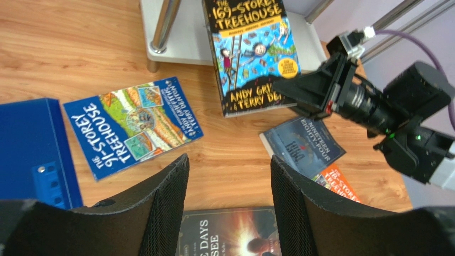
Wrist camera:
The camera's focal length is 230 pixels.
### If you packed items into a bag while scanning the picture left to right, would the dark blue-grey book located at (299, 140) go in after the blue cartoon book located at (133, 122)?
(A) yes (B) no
A

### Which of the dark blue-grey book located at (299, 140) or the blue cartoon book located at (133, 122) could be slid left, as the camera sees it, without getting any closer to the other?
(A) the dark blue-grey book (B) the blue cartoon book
B

